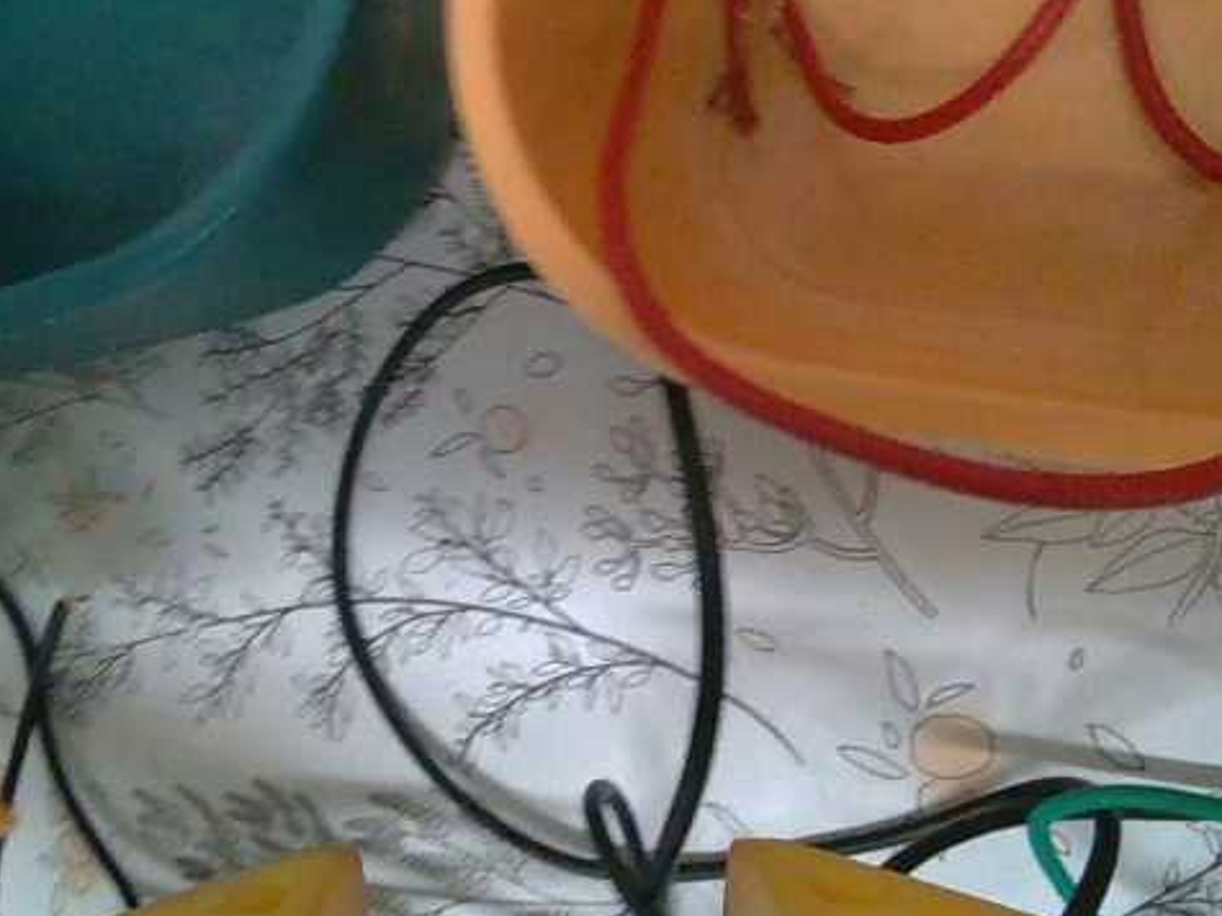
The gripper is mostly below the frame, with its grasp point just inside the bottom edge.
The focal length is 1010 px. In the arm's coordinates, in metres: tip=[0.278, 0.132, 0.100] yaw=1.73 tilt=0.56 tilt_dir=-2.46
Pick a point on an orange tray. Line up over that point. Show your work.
Orange tray: at (554, 178)
Where the gripper would land: (688, 731)
Gap right in the image ≈ -0.004 m
Gap up in the image ≈ 0.076 m
Image right, in the arm's axes = (cos(yaw), sin(yaw)) = (cos(1.73), sin(1.73)) = (-0.159, 0.987)
Image up, in the arm's axes = (-sin(yaw), cos(yaw)) = (-0.987, -0.159)
Move = gap right * image right + gap up * image up = -0.004 * (-0.159, 0.987) + 0.076 * (-0.987, -0.159) = (-0.074, -0.016) m
Goal = tip + move = (0.278, 0.132) + (-0.074, -0.016) = (0.204, 0.116) m
Distance to move = sqrt((-0.074)^2 + (-0.016)^2) = 0.076 m
Lined up before moving (within 0.02 m)? 0.076 >= 0.02, so no
